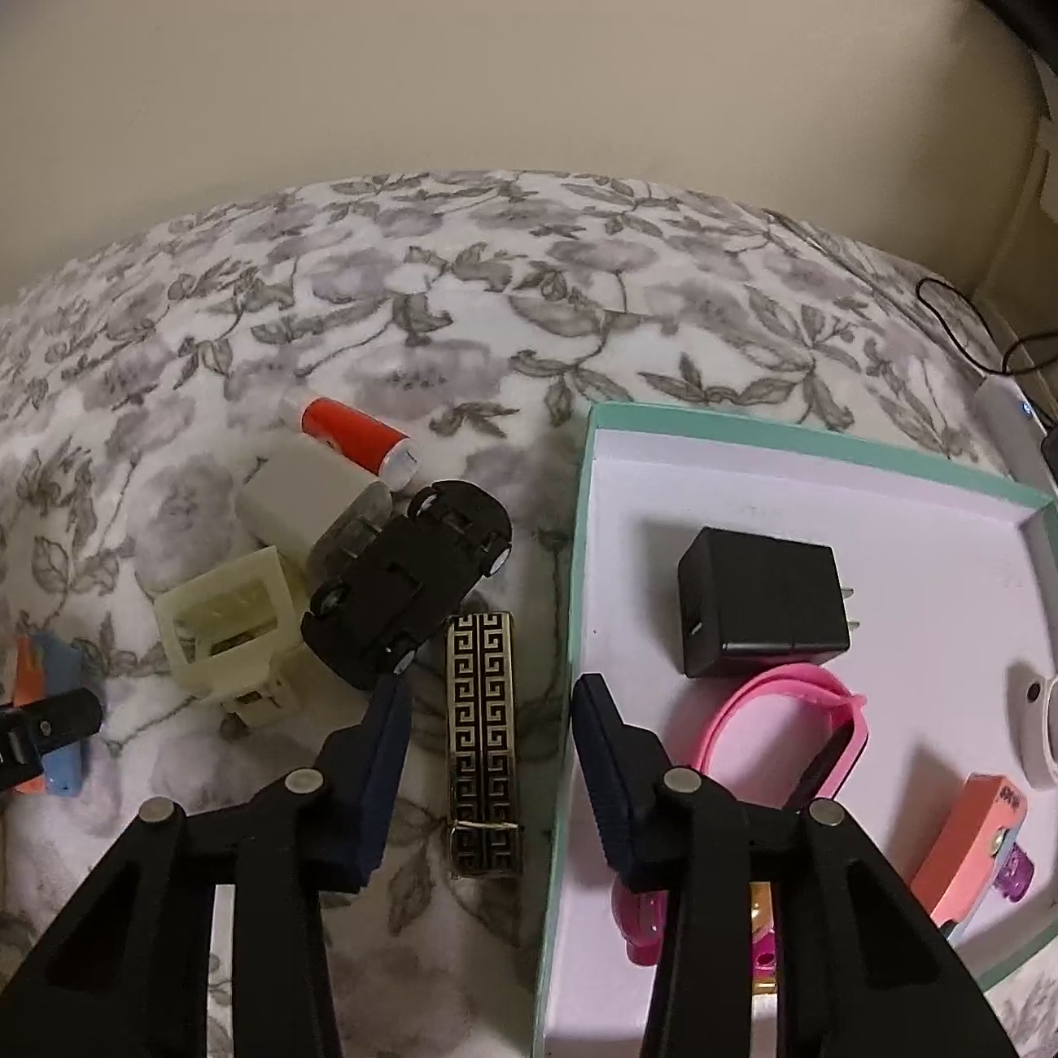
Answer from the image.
Q1. Tell me which way the black toy car should move sideways to be centred in the frame.
A1. right

Q2. Horizontally, relative to the black charger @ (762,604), is the black toy car left or right in the picture?
A2. left

Q3. Does the black toy car measure less than 2 cm in width? (Y/N)
A3. N

